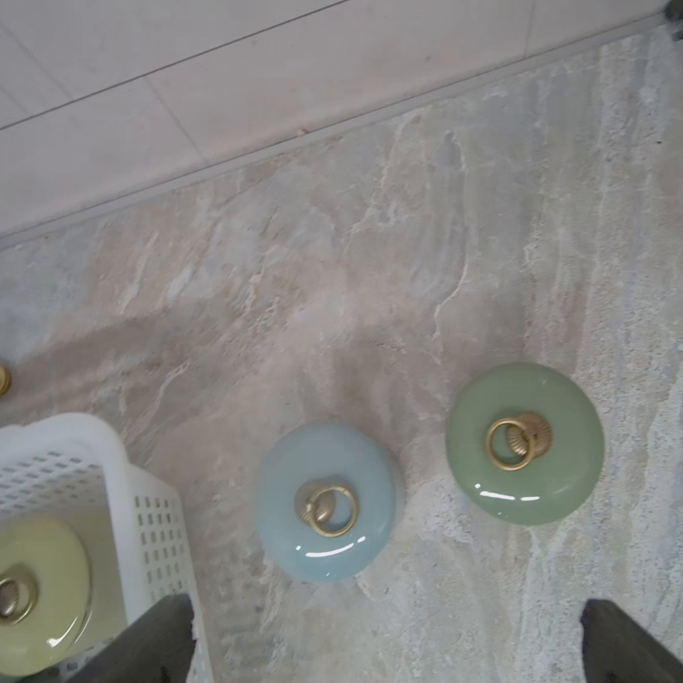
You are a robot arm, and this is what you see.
Wedging a spacer between the pale yellow tea canister at (x=41, y=601) and the blue canister at (x=331, y=476), should it be placed just left or right of the blue canister at (x=331, y=476) in the image? -> left
If I poke the right side of the blue canister at (x=331, y=476), as seen in the image, does it move closer to the pale yellow tea canister at (x=41, y=601)? -> yes
